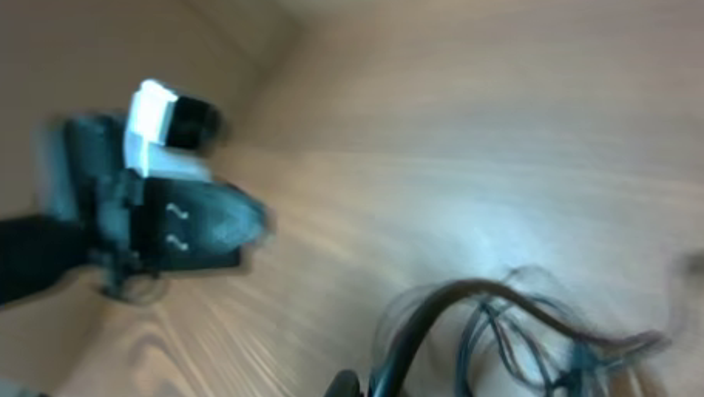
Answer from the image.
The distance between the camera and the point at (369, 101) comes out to 64 cm.
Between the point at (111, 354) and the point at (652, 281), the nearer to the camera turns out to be the point at (652, 281).
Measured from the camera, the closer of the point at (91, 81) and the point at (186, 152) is the point at (186, 152).
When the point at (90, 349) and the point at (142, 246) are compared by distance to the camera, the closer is the point at (142, 246).
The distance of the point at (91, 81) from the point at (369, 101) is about 46 cm.
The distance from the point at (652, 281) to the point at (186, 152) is 32 cm.
